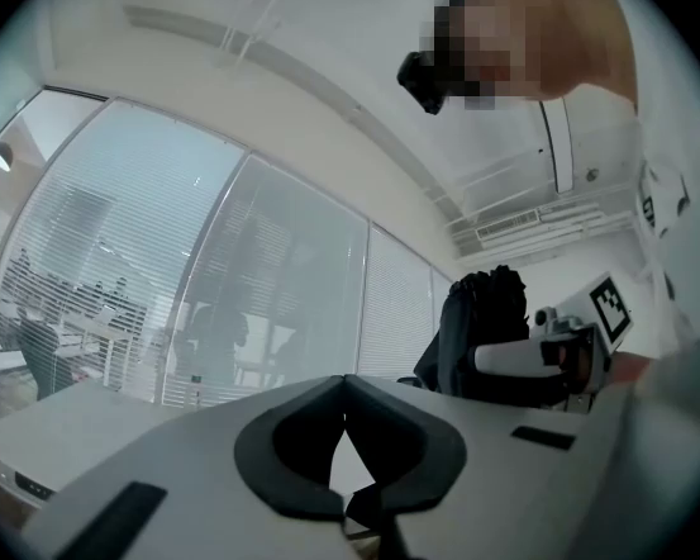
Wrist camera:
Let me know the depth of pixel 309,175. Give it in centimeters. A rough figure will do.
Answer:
Roughly 134 centimeters.
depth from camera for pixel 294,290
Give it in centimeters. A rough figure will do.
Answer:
Roughly 108 centimeters from the viewpoint.
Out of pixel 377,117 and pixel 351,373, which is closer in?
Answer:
pixel 351,373
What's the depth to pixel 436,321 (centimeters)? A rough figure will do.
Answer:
About 213 centimeters from the camera.
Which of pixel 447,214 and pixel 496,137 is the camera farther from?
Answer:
It would be pixel 447,214.
